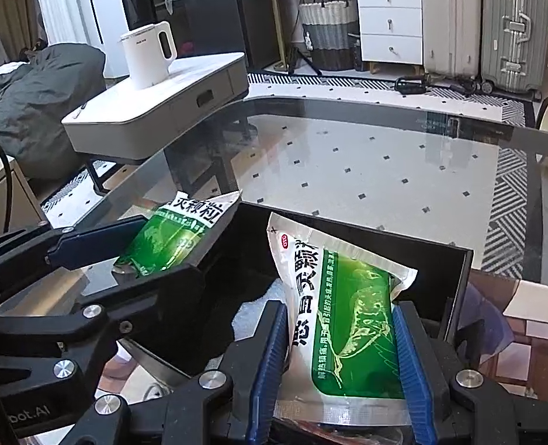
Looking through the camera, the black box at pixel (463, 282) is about 0.15 m away.
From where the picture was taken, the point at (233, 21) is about 2.00 m away.
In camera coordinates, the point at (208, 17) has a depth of 2.09 m.
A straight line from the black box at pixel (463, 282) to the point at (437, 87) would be 1.78 m long.
